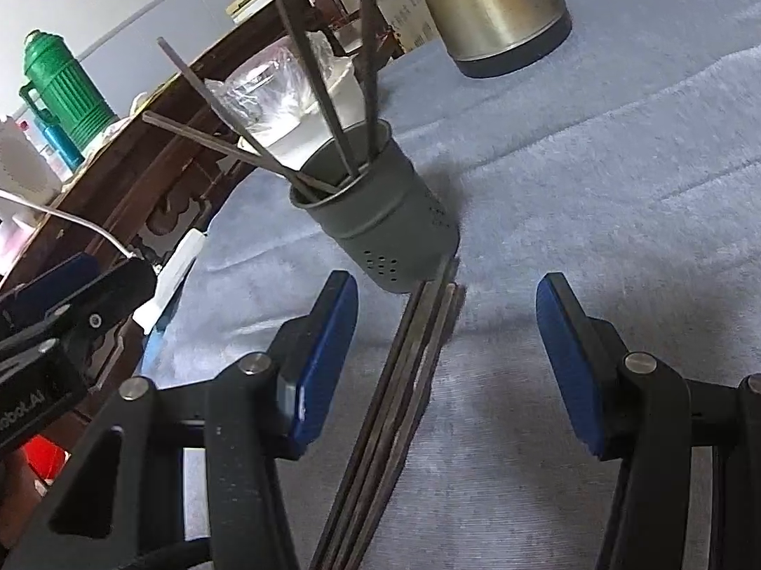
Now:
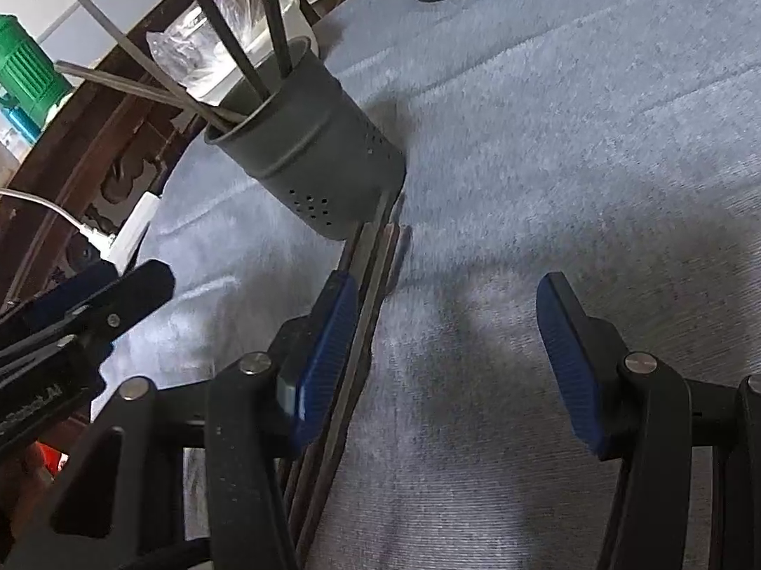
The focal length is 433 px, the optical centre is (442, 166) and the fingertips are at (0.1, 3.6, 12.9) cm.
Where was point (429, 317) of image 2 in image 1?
[483, 360]
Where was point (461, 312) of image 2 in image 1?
[511, 357]
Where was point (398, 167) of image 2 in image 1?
[454, 234]
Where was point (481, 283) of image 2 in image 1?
[527, 334]
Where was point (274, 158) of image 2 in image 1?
[356, 224]
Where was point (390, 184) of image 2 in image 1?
[449, 250]
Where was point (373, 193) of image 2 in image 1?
[435, 256]
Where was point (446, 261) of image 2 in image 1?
[496, 316]
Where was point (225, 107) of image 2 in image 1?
[307, 174]
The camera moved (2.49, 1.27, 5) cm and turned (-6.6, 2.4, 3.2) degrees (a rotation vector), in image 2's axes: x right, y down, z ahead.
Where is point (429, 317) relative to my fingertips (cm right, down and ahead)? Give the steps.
In image 1: (483, 360)
Lens distortion: too large to triangulate
Estimated depth ≈ 19.2 cm
Right of the camera ≈ -0.6 cm
Down from the camera ≈ 7.0 cm
Offset = (right, down, depth) - fingertips = (-0.6, 7.0, 19.2) - (0.1, 3.6, 12.9) = (-0.7, 3.4, 6.3) cm
Between the fingers? no
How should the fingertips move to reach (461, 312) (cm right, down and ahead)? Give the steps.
In image 1: (511, 357)
Lens distortion: too large to triangulate
Estimated depth ≈ 18.6 cm
Right of the camera ≈ 0.9 cm
Down from the camera ≈ 6.6 cm
Offset = (right, down, depth) - fingertips = (0.9, 6.6, 18.6) - (0.1, 3.6, 12.9) = (0.8, 3.0, 5.7) cm
Between the fingers? no
